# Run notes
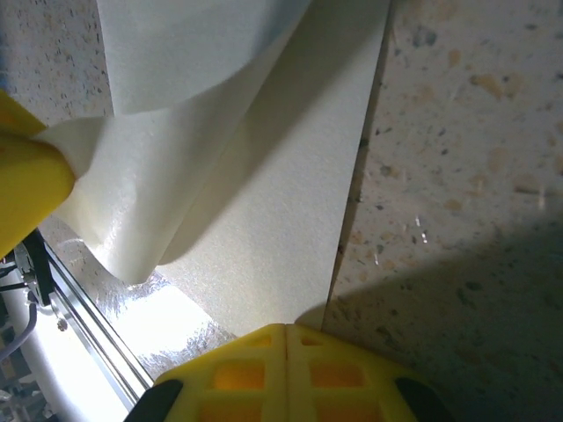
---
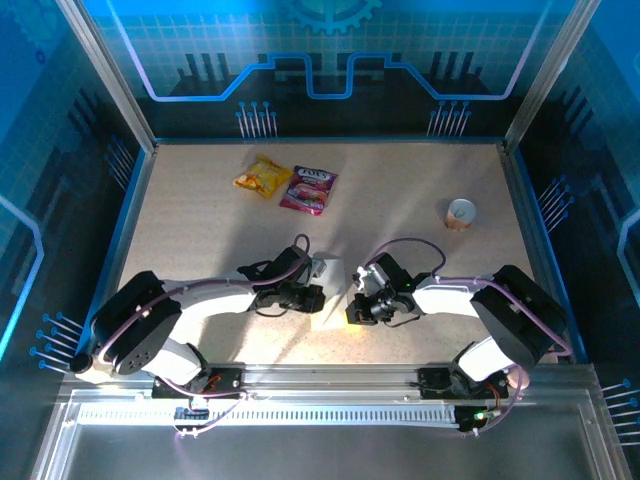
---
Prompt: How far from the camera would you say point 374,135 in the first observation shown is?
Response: about 0.061 m

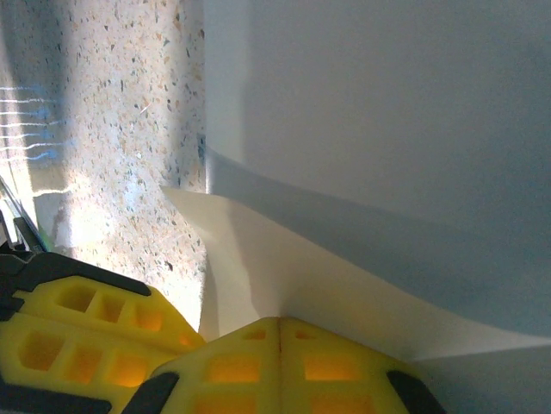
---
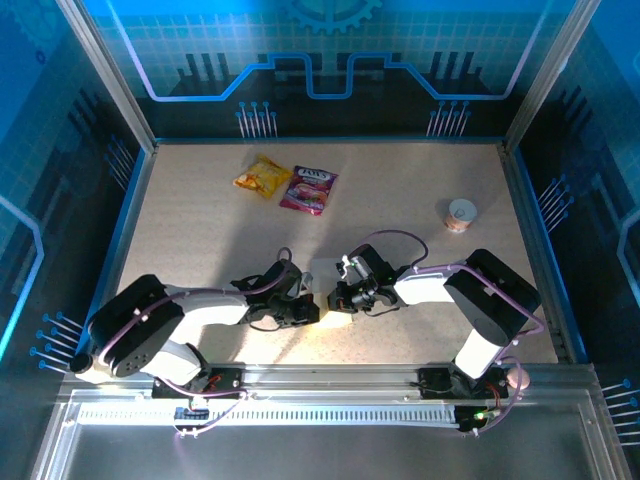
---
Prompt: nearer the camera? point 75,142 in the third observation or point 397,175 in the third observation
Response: point 397,175 in the third observation

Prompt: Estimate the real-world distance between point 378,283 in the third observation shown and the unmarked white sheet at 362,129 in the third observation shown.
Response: about 0.031 m

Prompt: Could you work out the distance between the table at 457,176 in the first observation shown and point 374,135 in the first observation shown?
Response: about 0.016 m

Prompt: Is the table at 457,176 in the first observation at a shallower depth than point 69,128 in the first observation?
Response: yep

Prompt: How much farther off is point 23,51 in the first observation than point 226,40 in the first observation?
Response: about 0.097 m

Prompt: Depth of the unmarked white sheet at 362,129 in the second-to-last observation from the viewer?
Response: about 0.063 m

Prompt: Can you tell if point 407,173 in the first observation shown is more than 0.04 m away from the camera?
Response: yep

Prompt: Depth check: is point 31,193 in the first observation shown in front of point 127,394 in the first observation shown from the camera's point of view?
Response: yep

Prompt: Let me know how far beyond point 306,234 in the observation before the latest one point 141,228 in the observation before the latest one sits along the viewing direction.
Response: about 0.070 m

